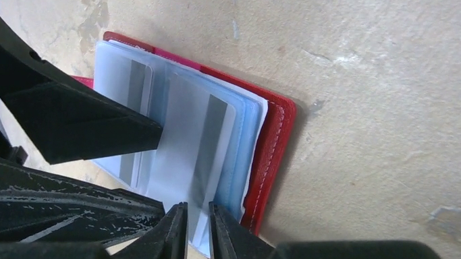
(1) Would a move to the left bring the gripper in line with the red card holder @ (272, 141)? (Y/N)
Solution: N
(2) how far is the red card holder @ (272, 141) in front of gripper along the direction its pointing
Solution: Close to 0.6 cm.
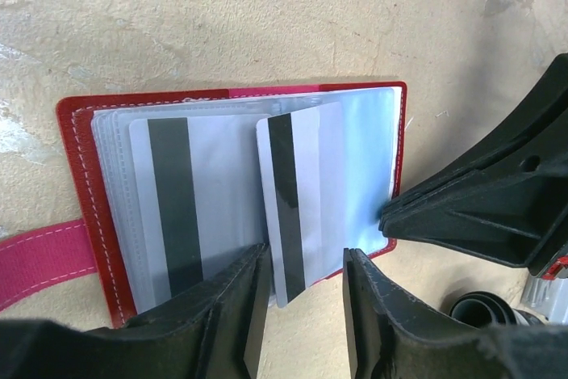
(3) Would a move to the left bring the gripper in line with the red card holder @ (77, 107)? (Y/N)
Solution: Y
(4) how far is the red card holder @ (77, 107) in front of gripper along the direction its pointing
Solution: Close to 1.6 cm.
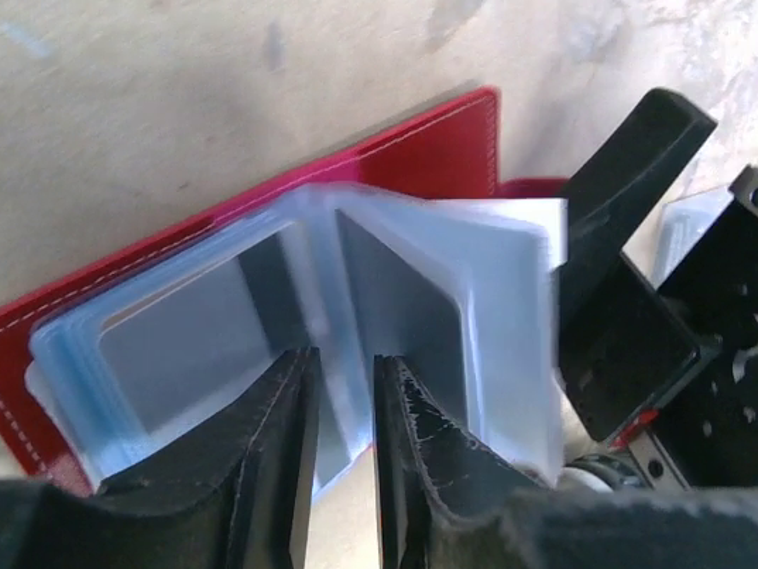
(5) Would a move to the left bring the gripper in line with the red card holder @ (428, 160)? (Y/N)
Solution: N
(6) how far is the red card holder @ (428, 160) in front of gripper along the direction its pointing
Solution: Close to 7.0 cm.
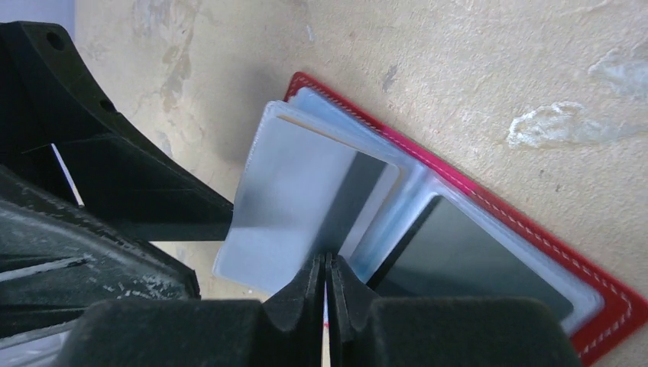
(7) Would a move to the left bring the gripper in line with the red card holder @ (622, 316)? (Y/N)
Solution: N
